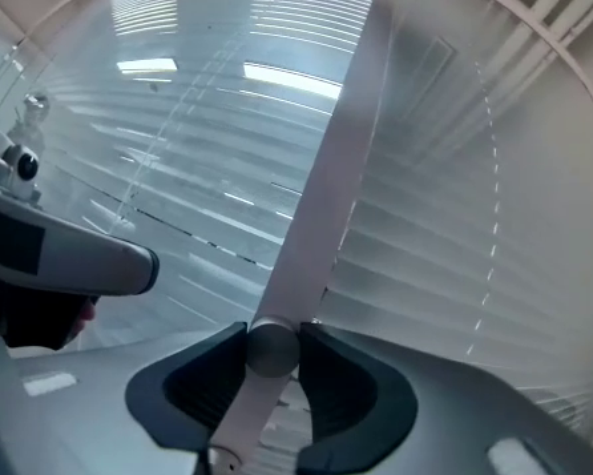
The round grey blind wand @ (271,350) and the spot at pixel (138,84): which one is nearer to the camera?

The round grey blind wand @ (271,350).

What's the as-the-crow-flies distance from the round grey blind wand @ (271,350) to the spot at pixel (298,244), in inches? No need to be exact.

2 inches.

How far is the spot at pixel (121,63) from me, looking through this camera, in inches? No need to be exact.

7 inches.

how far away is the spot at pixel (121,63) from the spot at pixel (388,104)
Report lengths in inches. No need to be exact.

15 inches.

